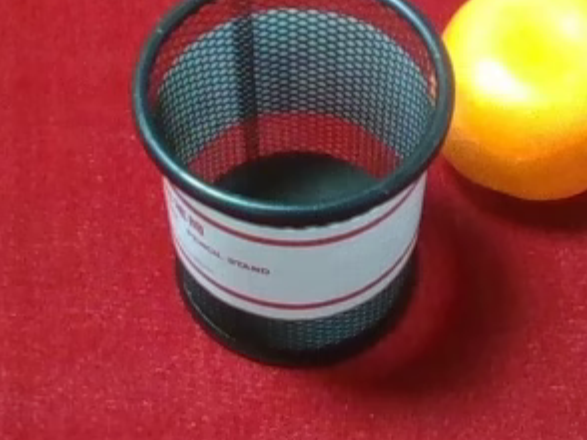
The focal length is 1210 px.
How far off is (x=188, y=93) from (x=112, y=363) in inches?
3.69

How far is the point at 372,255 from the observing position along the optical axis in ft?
1.152

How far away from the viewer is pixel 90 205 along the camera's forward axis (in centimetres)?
43.1

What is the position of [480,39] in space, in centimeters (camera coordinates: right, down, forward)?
(6.1, -5.9, 40.1)

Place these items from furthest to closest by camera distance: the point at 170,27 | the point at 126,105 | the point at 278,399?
the point at 126,105, the point at 278,399, the point at 170,27

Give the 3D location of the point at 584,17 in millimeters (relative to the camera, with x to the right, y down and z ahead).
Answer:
(95, -67, 402)

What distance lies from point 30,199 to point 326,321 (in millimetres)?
124

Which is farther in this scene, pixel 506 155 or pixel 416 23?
pixel 506 155

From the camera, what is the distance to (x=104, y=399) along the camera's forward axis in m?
0.392

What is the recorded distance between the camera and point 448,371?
1.304 feet

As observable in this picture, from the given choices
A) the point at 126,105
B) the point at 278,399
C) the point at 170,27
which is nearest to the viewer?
the point at 170,27

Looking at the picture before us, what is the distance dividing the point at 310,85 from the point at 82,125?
0.099 meters

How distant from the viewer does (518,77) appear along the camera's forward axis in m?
0.393

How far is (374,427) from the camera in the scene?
0.387 m

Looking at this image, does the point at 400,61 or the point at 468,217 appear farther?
the point at 468,217

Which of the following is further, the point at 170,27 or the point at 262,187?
the point at 262,187

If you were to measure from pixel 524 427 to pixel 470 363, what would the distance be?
2.7cm

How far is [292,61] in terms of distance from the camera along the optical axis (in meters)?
0.389

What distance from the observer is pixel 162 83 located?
13.87 inches

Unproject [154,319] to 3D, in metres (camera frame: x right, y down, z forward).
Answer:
(-0.047, 0.033, 0.407)

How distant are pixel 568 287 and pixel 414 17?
0.119 m

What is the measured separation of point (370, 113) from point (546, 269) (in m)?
0.082

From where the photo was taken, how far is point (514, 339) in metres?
0.404
